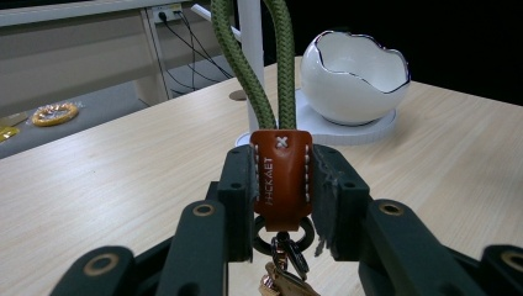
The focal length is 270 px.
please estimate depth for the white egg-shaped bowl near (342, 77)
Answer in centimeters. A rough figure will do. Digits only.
29
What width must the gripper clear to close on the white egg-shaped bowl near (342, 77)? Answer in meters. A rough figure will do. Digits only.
0.12
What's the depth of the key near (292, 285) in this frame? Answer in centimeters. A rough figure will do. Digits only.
9
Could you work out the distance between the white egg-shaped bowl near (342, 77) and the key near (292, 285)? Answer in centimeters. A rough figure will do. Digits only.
25
